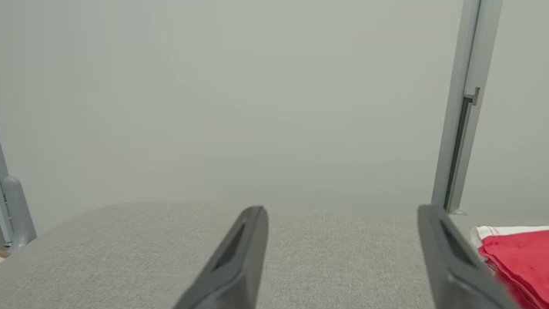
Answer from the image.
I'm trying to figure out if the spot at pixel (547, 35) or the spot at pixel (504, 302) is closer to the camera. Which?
the spot at pixel (504, 302)
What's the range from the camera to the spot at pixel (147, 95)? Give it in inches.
33.4 inches
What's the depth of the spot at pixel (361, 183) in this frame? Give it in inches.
32.0 inches
